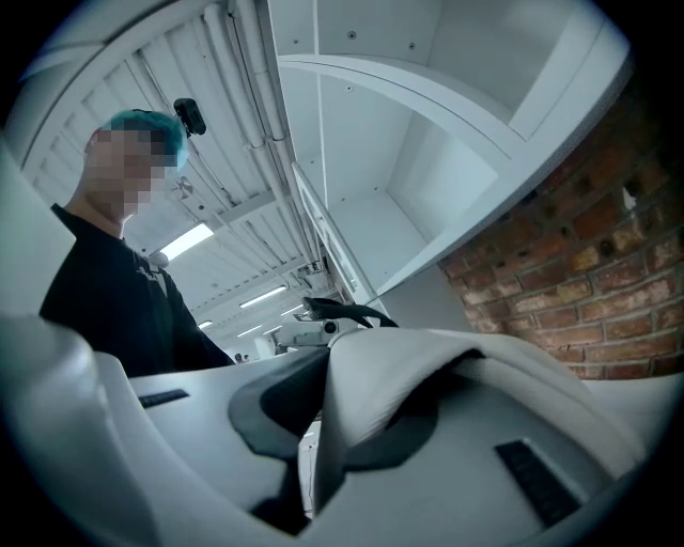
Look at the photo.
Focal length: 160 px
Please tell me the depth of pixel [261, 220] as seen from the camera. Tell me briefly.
2.11 metres.
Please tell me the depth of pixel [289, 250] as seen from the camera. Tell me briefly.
3.14 metres.
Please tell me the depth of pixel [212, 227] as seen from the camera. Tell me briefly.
1.54 metres.
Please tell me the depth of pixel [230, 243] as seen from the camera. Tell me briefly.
2.16 metres.
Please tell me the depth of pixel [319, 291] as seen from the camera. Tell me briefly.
3.85 metres.
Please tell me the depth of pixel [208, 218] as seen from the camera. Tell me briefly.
1.57 metres.
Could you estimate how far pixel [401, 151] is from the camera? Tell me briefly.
Roughly 0.39 metres from the viewpoint.
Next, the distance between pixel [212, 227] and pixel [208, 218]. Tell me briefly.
0.16 metres or so.
